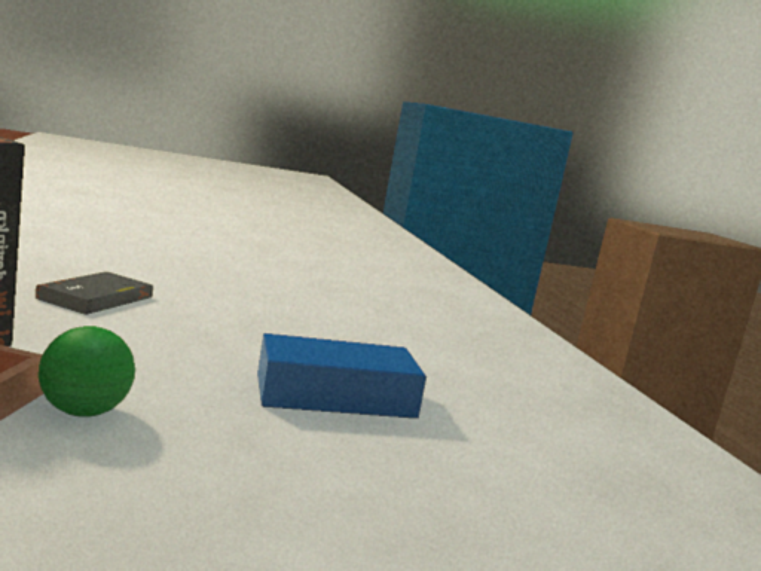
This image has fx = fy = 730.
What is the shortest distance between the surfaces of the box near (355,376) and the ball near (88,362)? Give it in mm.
62 mm
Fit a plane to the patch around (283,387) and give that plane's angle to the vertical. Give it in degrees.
0°
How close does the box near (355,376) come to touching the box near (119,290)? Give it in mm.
125 mm
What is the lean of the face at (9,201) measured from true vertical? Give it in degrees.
0°
